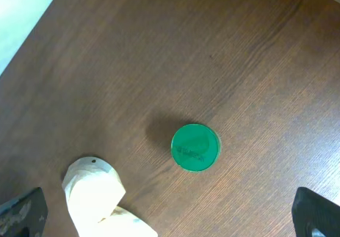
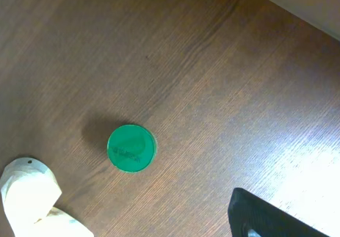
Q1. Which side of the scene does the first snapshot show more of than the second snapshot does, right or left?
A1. left

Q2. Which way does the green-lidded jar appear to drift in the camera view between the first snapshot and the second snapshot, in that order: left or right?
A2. left

